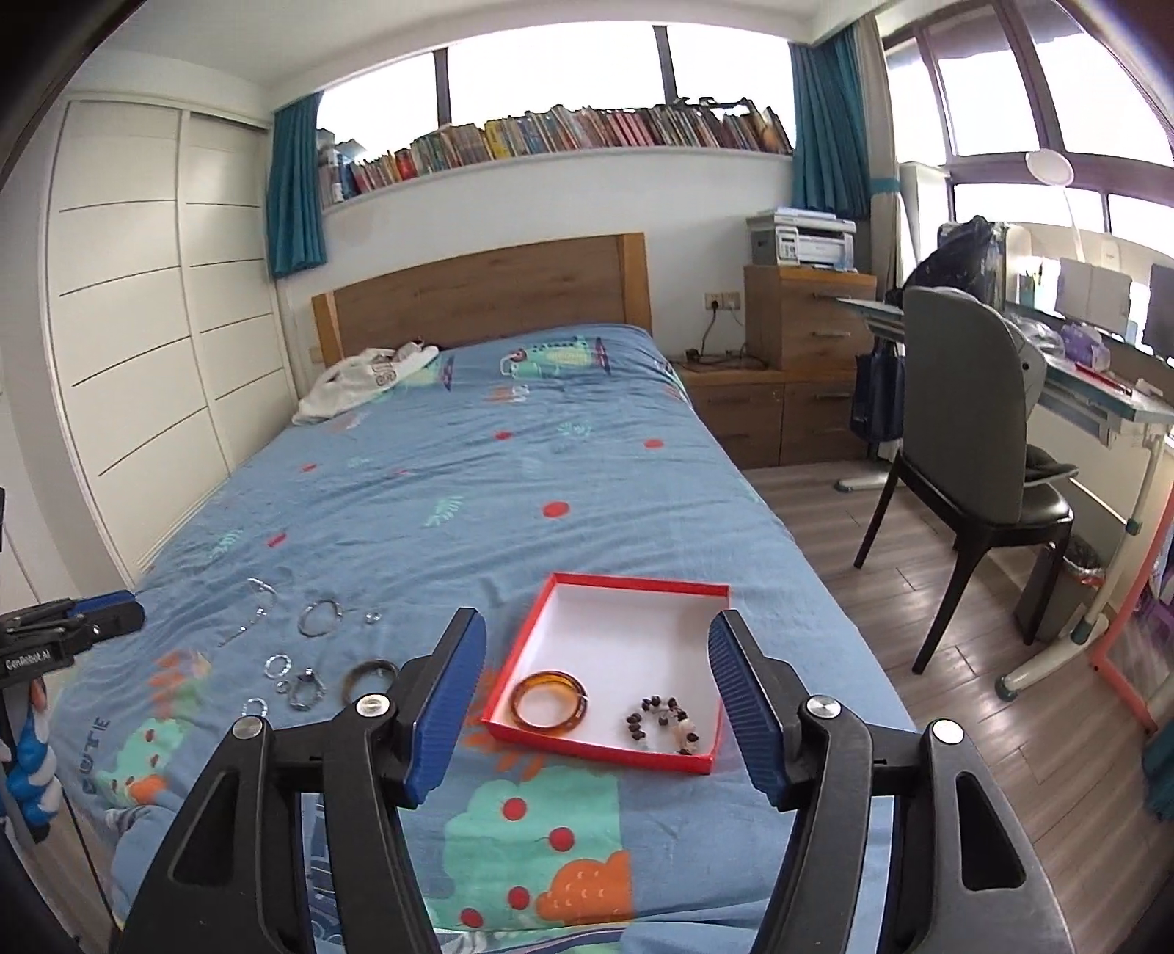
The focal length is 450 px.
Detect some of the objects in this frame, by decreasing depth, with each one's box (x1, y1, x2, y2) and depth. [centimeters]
1. wooden drawer cabinet: [779, 379, 866, 465]; 174.2 cm
2. wooden drawer cabinet: [677, 366, 784, 469]; 172.2 cm
3. wooden drawer cabinet: [744, 266, 875, 379]; 155.4 cm
4. white cloth: [292, 342, 439, 425]; 150.8 cm
5. book: [395, 148, 418, 181]; 150.1 cm
6. teal curtain: [266, 92, 327, 279]; 149.5 cm
7. book: [484, 120, 514, 159]; 149.4 cm
8. white printer: [746, 207, 856, 271]; 146.9 cm
9. red and white box: [482, 572, 729, 774]; 46.3 cm
10. silver ring: [289, 669, 326, 711]; 43.0 cm
11. amber bangle: [509, 671, 587, 735]; 42.0 cm

